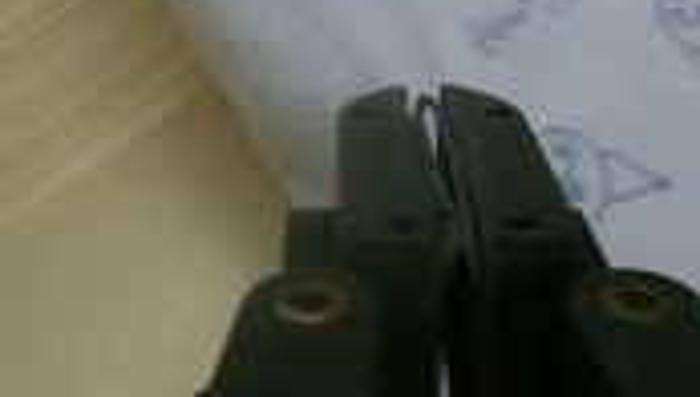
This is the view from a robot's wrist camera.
| point column 459, row 180 depth (from camera) | 9.1 cm |
| larger camera distance point column 10, row 326 or point column 273, row 342 | Point column 10, row 326 |
| closer: point column 617, row 111 or point column 6, row 370 | Point column 6, row 370 |
